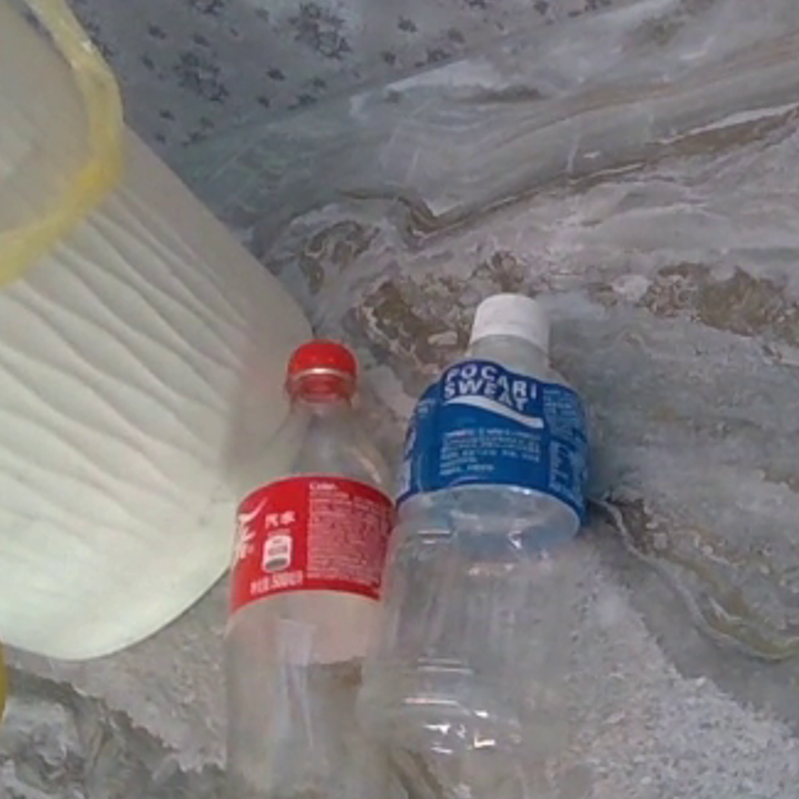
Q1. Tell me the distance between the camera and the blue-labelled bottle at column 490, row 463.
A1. 31.4 cm.

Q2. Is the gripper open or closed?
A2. Can't tell; no gripper is clearly visible

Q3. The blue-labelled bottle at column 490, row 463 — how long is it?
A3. 17.1 cm.

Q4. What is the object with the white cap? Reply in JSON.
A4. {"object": "Pocari Sweat bottle"}

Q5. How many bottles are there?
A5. Two bottles

